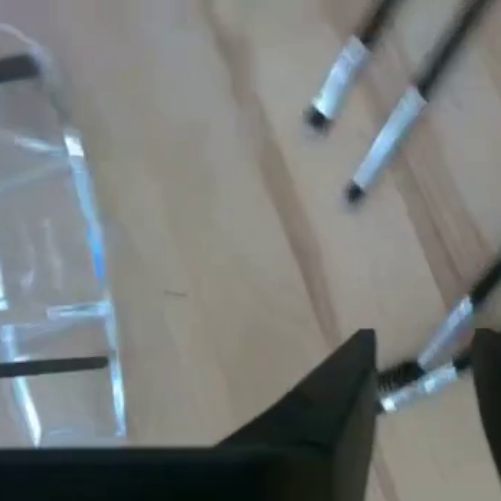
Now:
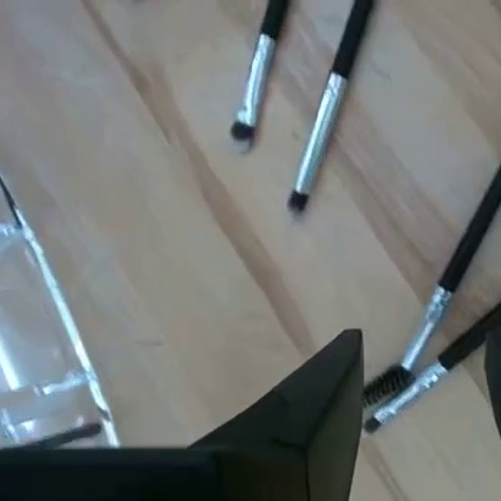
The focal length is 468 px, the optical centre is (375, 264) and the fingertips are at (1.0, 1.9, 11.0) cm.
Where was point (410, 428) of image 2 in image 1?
[410, 420]
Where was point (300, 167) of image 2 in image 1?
[361, 164]
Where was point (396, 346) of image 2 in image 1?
[415, 341]
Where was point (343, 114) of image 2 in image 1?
[415, 129]
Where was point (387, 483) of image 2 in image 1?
[379, 470]
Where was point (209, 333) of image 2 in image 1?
[237, 296]
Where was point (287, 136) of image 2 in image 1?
[355, 133]
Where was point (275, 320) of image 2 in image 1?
[305, 295]
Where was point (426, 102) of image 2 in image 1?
[490, 138]
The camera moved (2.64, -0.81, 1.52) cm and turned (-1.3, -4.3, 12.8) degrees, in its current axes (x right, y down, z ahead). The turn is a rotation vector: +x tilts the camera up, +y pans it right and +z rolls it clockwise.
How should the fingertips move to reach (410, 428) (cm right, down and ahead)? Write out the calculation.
Same point in image 1: (410, 420)
Lens distortion: small
With the camera's turn undone = (410, 420) rotated by (1.3, 4.3, -12.8) degrees = (478, 394)
Parallax in x = 478 - 410 = 68 px
Pixels from centre = 478 - 375 = 103 px
Depth = (focal length * move right - pixels from centre * move ahead) / parallax = (468 * 2.64 - 103 * 1.52) / 68 = (1235.52 - 156.56) / 68 = 1078.96 / 68 = 15.9 cm
Right of the camera = (x - centre x) * depth / focal length = (410 - 375) * 15.9 / 468 = 1.2 cm
Down from the camera = (y - centre y) * depth / focal length = (428 - 264) * 15.9 / 468 = 5.6 cm
Offset = (right, down, depth) - fingertips = (1.2, 5.6, 15.9) - (1.0, 1.9, 11.0) = (0.2, 3.7, 4.9) cm
Is that point where the fingertips would close? no
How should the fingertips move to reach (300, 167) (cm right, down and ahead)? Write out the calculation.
Same point in image 1: (361, 164)
Lens distortion: small
With the camera's turn undone = (361, 164) rotated by (1.3, 4.3, -12.8) degrees = (373, 155)
Parallax in x = 373 - 300 = 73 px
Pixels from centre = 373 - 375 = -2 px
Depth = (focal length * move right - pixels from centre * move ahead) / parallax = (468 * 2.64 - (-2) * 1.52) / 73 = (1235.52 - (-3.04)) / 73 = 1238.56 / 73 = 17.0 cm
Right of the camera = (x - centre x) * depth / focal length = (300 - 375) * 17.0 / 468 = -2.7 cm
Down from the camera = (y - centre y) * depth / focal length = (167 - 264) * 17.0 / 468 = -3.5 cm
Offset = (right, down, depth) - fingertips = (-2.7, -3.5, 17.0) - (1.0, 1.9, 11.0) = (-3.7, -5.4, 6.0) cm
Is that point where the fingertips would close? no
